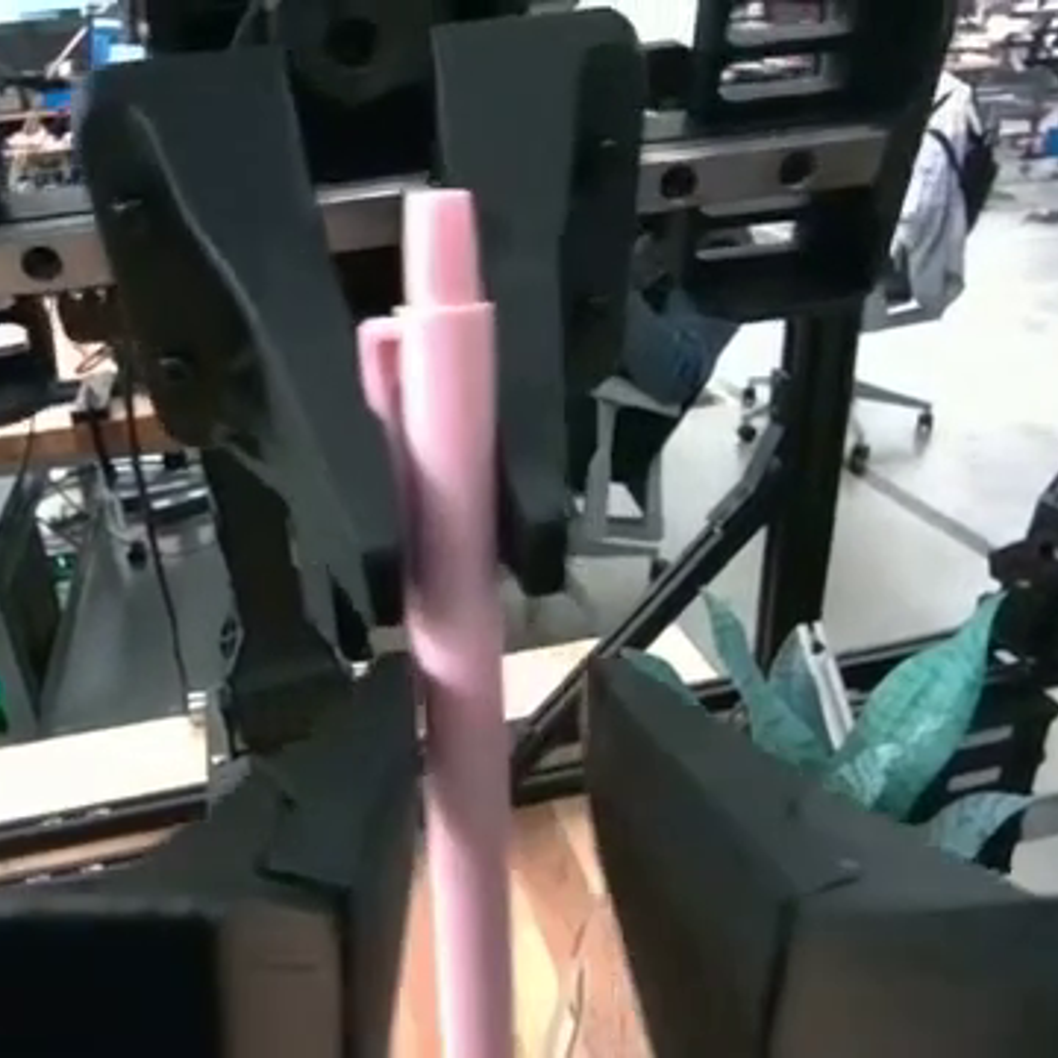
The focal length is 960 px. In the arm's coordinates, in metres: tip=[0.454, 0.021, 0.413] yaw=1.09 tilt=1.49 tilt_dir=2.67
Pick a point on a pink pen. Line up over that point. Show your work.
Pink pen: pixel (456, 589)
Where the gripper would land: (517, 703)
Error right in the image ≈ -0.005 m
Error up in the image ≈ -0.003 m
Image right, in the arm's axes = (cos(yaw), sin(yaw)) = (cos(1.09), sin(1.09)) = (0.462, 0.887)
Image up, in the arm's axes = (-sin(yaw), cos(yaw)) = (-0.887, 0.462)
Move = error right × image right + error up × image up = -0.005 × (0.462, 0.887) + (-0.003) × (-0.887, 0.462) = (0.000, -0.006) m
Goal = tip + move = (0.454, 0.021) + (0.000, -0.006) = (0.454, 0.015) m
Distance to move = √(0.000² + (-0.006)²) = 0.006 m
Lined up to begin with (within 0.02 m)? 0.006 < 0.02, so yes
